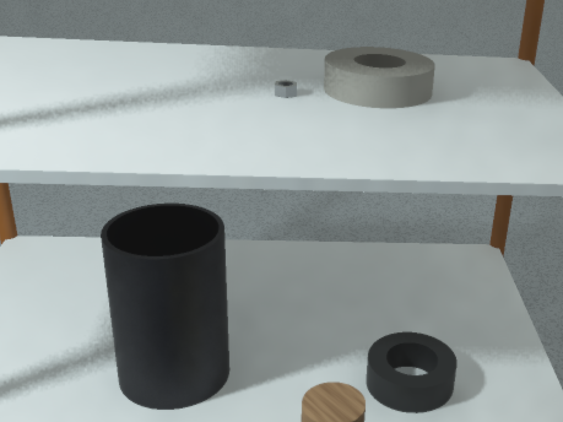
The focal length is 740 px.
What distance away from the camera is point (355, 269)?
576 millimetres

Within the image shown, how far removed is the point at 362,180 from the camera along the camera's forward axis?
0.34 meters

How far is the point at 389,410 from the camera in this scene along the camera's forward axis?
0.43 m

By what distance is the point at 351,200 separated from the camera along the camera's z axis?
1070 millimetres

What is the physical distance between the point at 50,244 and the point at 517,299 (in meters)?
0.37

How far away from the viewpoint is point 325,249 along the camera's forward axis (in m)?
0.60

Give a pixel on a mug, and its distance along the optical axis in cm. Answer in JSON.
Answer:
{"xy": [168, 303], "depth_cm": 40.4}

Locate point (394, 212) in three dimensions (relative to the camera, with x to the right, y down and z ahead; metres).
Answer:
(0.160, 0.003, 1.035)

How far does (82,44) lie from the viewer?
538 mm

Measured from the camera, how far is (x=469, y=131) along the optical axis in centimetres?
39.5

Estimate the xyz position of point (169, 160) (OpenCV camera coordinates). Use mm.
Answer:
(-51, -24, 355)

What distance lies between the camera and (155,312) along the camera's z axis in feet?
1.33
